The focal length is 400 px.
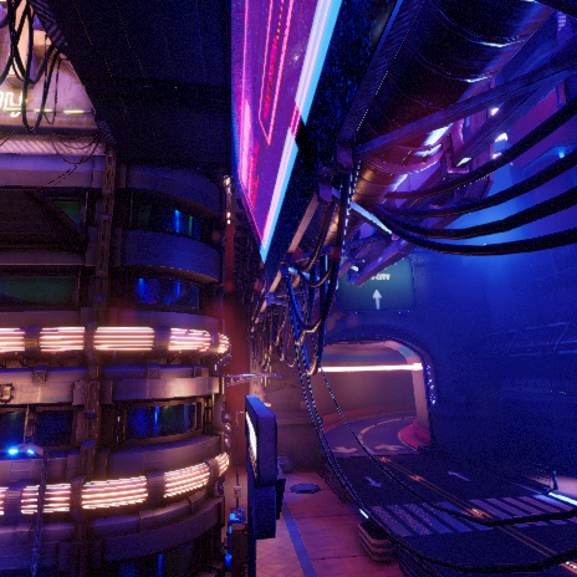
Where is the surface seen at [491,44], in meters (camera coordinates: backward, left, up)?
(-3.86, -1.98, 2.39)

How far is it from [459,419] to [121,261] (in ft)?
109

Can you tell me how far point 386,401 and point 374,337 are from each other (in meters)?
37.5

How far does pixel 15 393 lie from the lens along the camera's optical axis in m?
12.8

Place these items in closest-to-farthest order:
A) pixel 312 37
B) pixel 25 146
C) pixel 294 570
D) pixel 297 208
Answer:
pixel 312 37, pixel 297 208, pixel 25 146, pixel 294 570

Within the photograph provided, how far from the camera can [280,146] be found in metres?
7.42

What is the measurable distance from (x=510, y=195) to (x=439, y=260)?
122ft

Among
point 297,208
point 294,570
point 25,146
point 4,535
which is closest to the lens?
point 297,208

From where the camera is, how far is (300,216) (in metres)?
7.66

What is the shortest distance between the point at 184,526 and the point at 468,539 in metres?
14.2

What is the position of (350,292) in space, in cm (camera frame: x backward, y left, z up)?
(-3728, -565, -31)

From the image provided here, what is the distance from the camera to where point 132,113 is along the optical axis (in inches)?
469

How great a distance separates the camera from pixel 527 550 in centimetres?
1866

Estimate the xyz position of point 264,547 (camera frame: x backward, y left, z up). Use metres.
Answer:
(-18.78, 1.16, -11.86)

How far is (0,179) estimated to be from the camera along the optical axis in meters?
14.1

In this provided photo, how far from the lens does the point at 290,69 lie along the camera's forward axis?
225 inches

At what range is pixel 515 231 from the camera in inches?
1521

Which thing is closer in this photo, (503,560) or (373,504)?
(503,560)

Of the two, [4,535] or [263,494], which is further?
[4,535]

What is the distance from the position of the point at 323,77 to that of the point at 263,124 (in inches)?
139

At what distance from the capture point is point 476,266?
3773 cm

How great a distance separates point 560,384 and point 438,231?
31.9m

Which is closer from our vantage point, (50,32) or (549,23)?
(50,32)
